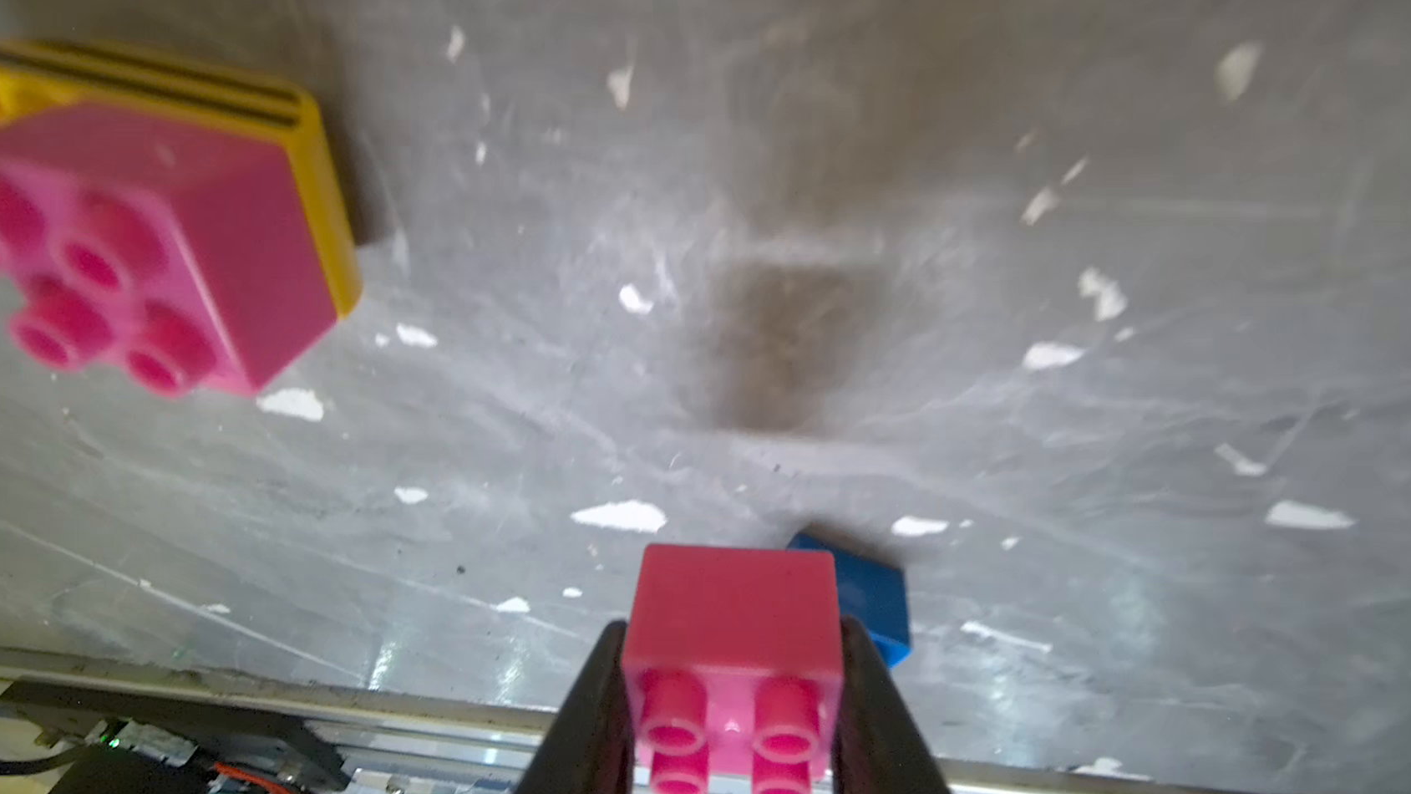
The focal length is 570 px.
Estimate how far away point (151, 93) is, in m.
0.090
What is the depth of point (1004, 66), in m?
0.082
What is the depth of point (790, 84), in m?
0.088
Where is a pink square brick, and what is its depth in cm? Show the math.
Location: (730, 655)
Endpoints: (623, 672), (842, 682)
Size in the image = √((842 - 623)² + (682 - 672)²) = 219 px
True size ≈ 3.1 cm
Distance from the camera = focal length · true size / size in the image = 570 · 3.1 / 219 = 8.1 cm
